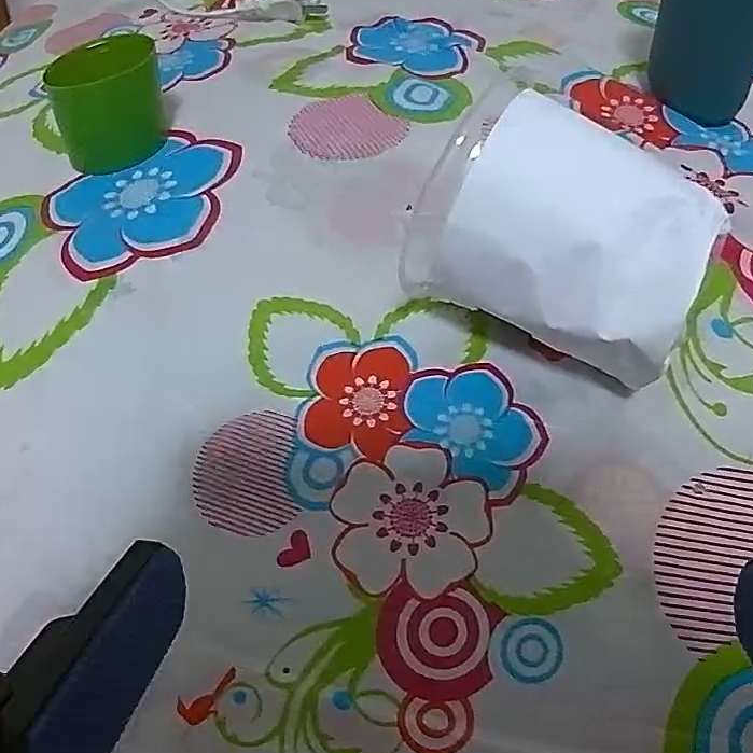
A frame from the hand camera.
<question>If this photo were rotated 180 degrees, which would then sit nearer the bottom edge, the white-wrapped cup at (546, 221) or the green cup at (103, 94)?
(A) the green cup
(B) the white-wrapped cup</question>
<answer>A</answer>
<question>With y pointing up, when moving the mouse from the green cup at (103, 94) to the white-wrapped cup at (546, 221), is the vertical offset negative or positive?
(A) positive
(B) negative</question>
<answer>B</answer>
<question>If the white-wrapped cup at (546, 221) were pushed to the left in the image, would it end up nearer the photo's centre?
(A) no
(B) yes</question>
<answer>B</answer>
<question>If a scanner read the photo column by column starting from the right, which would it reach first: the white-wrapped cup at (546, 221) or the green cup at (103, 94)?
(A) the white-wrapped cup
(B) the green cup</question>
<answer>A</answer>
